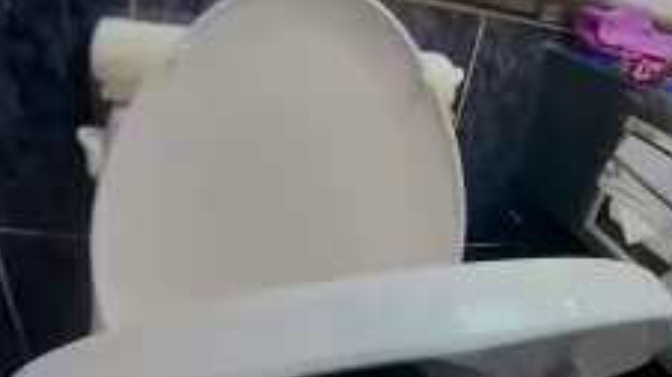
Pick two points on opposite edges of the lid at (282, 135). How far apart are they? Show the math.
Physical size ≈ 30.4 cm
Endpoints: (105, 170), (441, 105)
Apparent size = √((441 - 105)² + (170 - 105)²) = 342 px
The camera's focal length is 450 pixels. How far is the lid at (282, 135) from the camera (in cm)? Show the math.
Distance from the camera = focal length · physical size / apparent size = 450 · 30.4 / 342 = 40.0 cm
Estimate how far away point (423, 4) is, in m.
0.590
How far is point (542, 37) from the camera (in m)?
0.657
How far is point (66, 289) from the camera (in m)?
0.628
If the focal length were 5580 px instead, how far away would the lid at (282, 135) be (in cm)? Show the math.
Distance from the camera = focal length · physical size / apparent size = 5580 · 30.4 / 342 = 496.0 cm
